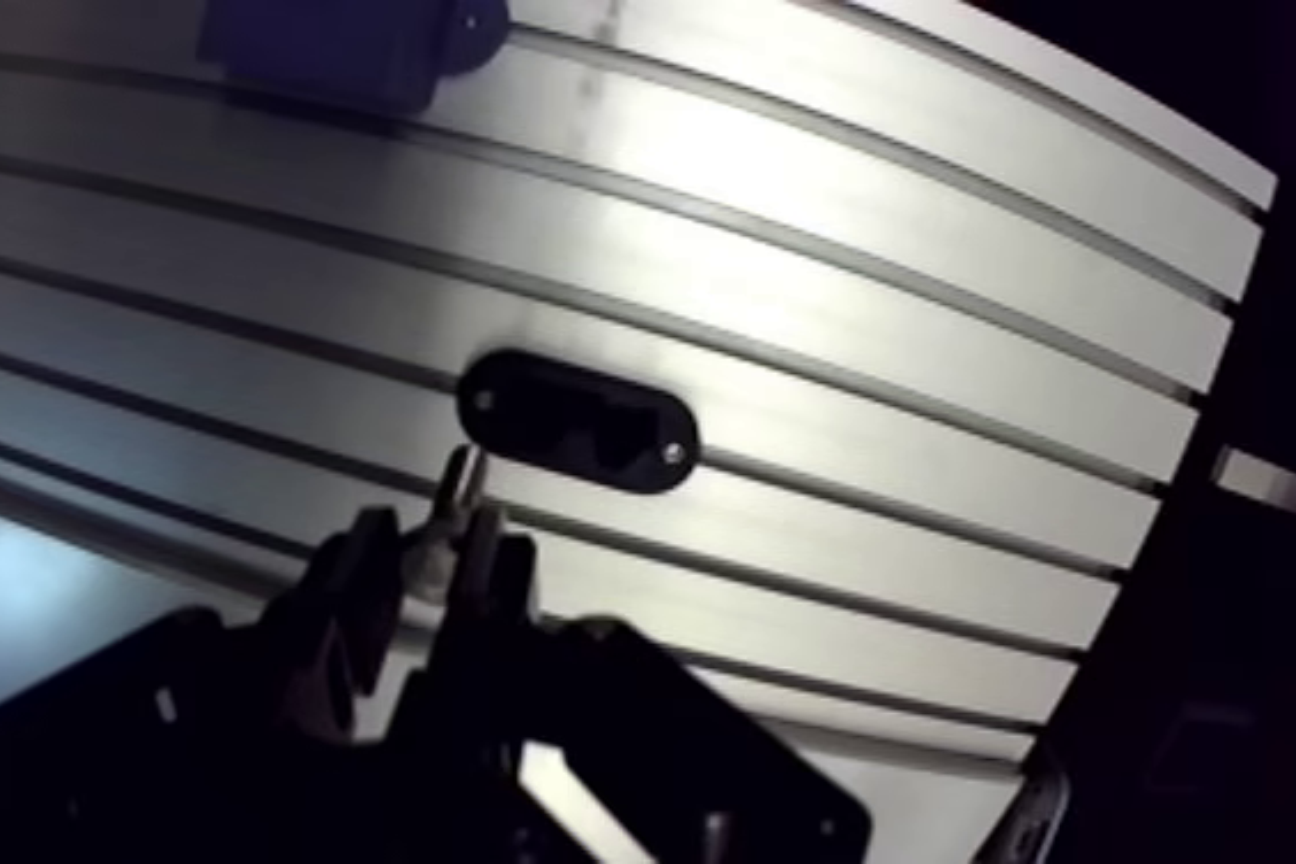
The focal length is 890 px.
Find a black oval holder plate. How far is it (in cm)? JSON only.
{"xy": [564, 419], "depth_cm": 36.6}
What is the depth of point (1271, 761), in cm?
160.4
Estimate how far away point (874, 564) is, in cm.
39.6
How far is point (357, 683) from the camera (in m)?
0.146
